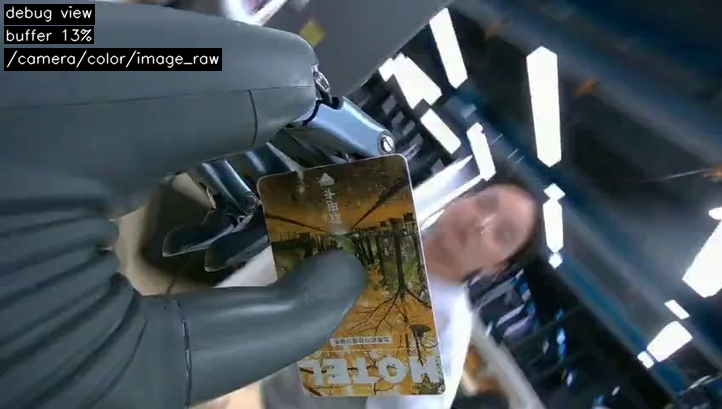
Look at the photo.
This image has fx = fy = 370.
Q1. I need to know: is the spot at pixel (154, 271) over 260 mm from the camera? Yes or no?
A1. yes

